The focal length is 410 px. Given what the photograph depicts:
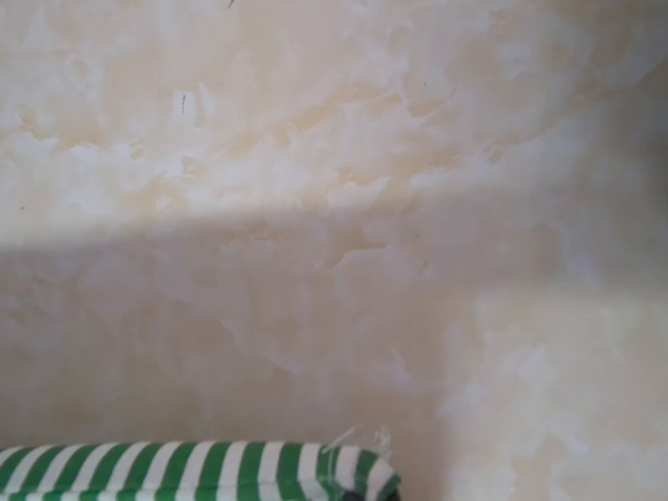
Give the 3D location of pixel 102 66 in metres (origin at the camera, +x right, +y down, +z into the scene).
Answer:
(-0.110, -0.082, 0.215)

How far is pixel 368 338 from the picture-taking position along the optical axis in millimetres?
179

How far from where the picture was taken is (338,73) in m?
0.186

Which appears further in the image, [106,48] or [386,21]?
[106,48]

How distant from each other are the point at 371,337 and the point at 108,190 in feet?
0.470

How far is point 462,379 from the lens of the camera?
16.8 cm

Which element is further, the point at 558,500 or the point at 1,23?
the point at 1,23

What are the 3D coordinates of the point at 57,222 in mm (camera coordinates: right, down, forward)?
(-136, -12, 219)

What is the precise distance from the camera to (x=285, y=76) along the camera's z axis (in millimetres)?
192

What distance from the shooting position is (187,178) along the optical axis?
0.202 metres

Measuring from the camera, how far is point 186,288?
201 millimetres

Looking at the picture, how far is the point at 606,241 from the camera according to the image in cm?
15.7

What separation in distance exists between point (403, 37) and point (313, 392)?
150 millimetres

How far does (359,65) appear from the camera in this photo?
184 millimetres

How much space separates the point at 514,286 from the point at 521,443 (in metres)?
0.061

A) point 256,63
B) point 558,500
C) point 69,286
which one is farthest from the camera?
point 69,286

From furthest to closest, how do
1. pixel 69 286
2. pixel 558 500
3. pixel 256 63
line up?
1. pixel 69 286
2. pixel 256 63
3. pixel 558 500

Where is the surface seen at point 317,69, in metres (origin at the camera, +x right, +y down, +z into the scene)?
(-0.006, -0.074, 0.189)

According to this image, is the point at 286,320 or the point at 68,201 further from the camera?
the point at 68,201

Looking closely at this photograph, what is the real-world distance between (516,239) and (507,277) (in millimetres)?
15

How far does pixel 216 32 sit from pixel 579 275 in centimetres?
18.9

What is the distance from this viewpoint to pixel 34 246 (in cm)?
22.2

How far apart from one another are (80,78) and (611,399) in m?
0.277
